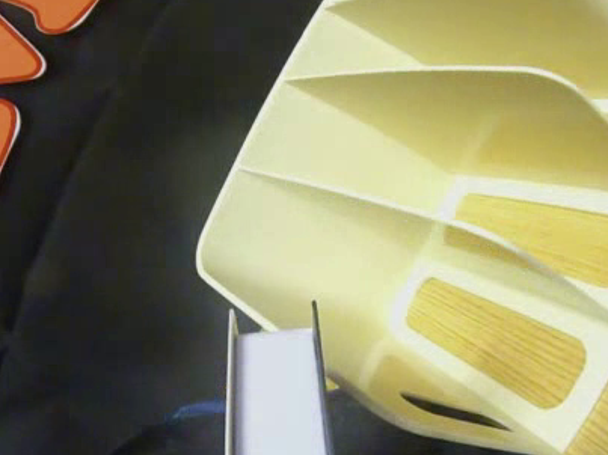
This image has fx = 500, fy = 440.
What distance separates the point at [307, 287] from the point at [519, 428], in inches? 8.3 in
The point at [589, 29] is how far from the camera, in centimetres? 23.5 cm
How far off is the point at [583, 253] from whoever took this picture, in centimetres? 28.1 cm
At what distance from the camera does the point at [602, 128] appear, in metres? 0.200 m
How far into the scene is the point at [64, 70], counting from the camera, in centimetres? 43.3 cm
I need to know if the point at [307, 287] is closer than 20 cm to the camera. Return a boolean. False
